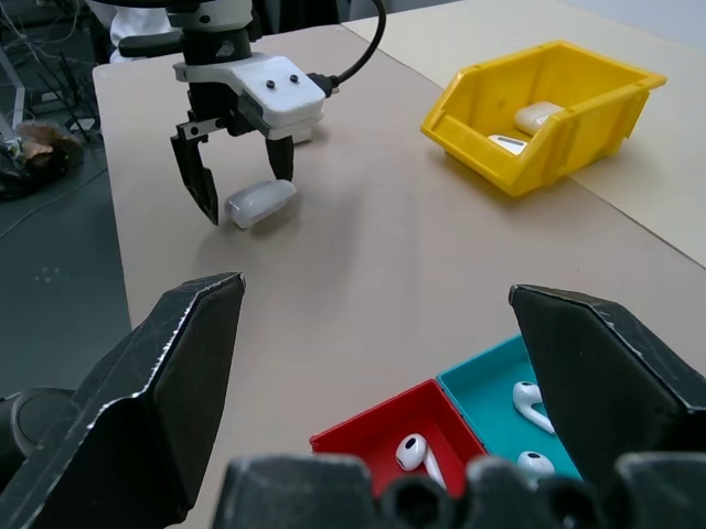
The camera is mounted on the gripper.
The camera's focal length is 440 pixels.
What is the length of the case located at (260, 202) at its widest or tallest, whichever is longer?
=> 0.060 m.
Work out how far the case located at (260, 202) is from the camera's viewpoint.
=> That's 0.366 m.
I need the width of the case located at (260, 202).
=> Looks like 0.029 m.
